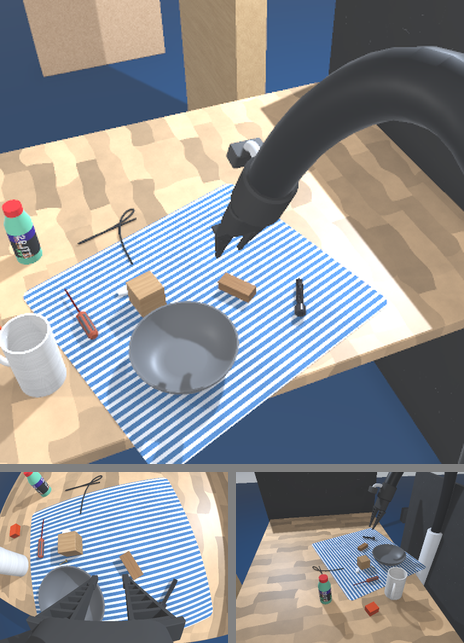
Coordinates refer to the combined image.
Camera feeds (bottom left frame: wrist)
Prompt: Which way should you move, and how far in each direction, so you point directly at the bowl? Reply in plain English.
Response: 4.5 in to the left and 2.9 in down, then it's aligned.

Prompt: Across and up/down, how far is the bolt near (168, 592) from where the TCP is pointing? Tell me briefly.
Response: About 4.5 in to the right and 2.9 in down.

Prompt: Aligning with the screwdriver. Lateral correction? Vertical correction? Answer in a sentence.
Response: Adjust 7.6 in to the left and 0.6 in up.

Prompt: From the gripper's perspective, how far above or below its aim is the bottle? Tell me briefly.
Response: Around 7.9 in up, I think.

